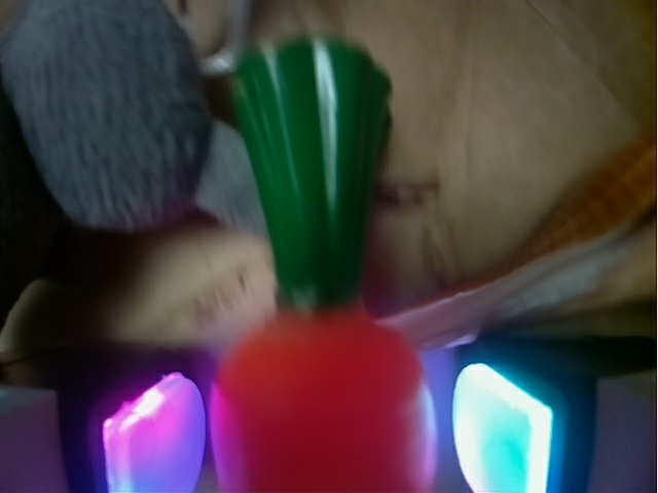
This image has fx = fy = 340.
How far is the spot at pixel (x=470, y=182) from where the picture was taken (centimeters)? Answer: It's about 6.2 cm away.
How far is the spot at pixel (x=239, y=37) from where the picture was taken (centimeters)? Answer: It's about 6.4 cm away.
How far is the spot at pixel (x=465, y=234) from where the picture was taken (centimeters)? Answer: It's about 6.2 cm away.
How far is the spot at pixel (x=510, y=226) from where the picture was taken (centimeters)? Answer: It's about 6.2 cm away.
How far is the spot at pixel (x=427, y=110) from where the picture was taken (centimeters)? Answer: It's about 6.2 cm away.
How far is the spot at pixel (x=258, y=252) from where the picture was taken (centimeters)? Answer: It's about 6.6 cm away.
